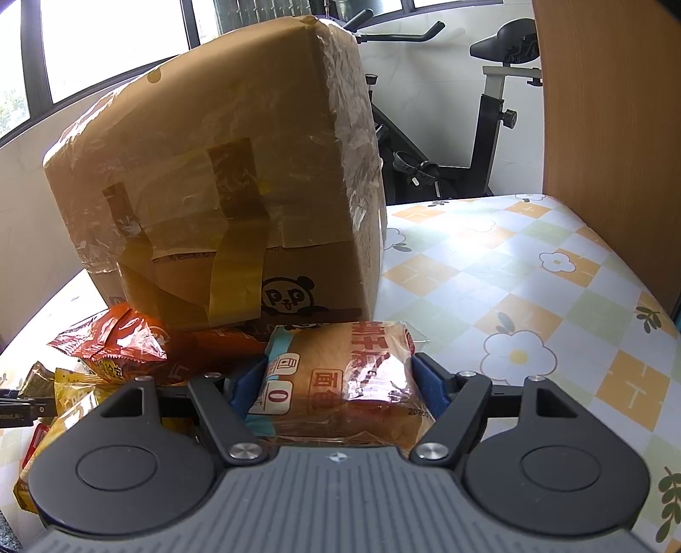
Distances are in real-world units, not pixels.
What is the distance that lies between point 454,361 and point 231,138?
0.201 m

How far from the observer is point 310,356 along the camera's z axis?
0.123 metres

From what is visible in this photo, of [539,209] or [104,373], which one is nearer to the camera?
[104,373]

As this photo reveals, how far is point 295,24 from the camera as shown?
117 mm

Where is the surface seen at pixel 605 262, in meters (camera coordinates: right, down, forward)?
(0.288, -0.025, 0.253)

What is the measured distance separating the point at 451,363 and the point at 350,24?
2.908 feet

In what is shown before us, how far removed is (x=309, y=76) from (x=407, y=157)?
0.803 m

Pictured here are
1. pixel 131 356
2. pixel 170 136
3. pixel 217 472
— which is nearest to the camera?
pixel 217 472

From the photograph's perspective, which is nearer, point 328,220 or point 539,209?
point 328,220

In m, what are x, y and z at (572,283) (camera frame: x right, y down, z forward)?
(0.219, -0.003, 0.240)

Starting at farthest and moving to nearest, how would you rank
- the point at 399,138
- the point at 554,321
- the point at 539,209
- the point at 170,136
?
the point at 399,138, the point at 539,209, the point at 554,321, the point at 170,136

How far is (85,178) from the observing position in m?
0.186

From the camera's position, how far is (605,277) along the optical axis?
234 mm

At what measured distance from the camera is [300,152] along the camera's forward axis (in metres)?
0.158

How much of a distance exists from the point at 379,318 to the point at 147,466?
226 mm

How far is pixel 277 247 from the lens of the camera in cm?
19.7

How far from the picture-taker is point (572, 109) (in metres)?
0.319

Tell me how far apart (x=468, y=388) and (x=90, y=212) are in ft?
0.972

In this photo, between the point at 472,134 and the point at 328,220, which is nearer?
the point at 328,220

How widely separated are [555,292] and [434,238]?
0.157 metres

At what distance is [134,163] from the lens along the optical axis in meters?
0.172

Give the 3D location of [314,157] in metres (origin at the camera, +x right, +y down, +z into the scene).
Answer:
(-0.013, -0.069, 0.160)

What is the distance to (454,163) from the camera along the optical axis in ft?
3.815
